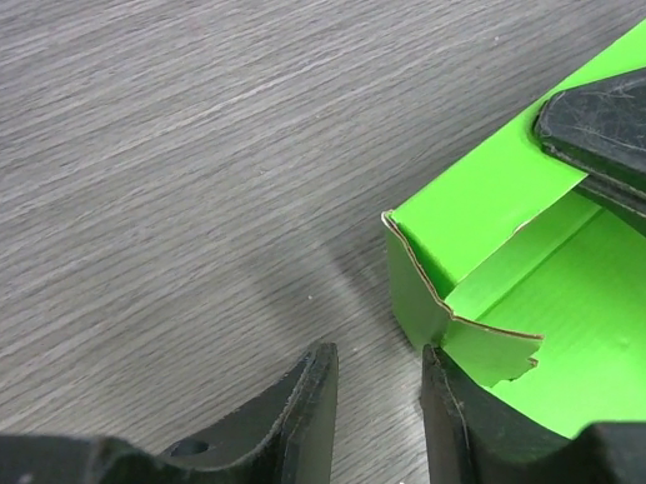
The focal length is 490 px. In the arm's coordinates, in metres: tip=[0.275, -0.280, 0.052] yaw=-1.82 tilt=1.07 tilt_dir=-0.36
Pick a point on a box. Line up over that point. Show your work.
Box: at (565, 312)
Where the gripper would land: (360, 364)
Offset right in the picture ~ 0.081 m
Offset up in the picture ~ 0.021 m
Picture right, in the arm's axes = (cos(yaw), sin(yaw)) = (cos(-1.82), sin(-1.82)) = (-0.247, -0.969)
Picture up, in the arm's axes = (-sin(yaw), cos(yaw)) = (0.969, -0.247)
Move = offset right * picture right + offset up * picture up = 0.081 * (-0.247, -0.969) + 0.021 * (0.969, -0.247) = (0.000, -0.084) m
Target = tip + move = (0.275, -0.280) + (0.000, -0.084) = (0.275, -0.364) m
Distance to move = sqrt(0.000**2 + (-0.084)**2) = 0.084 m
Lined up already (within 0.02 m)? 0.084 >= 0.02, so no
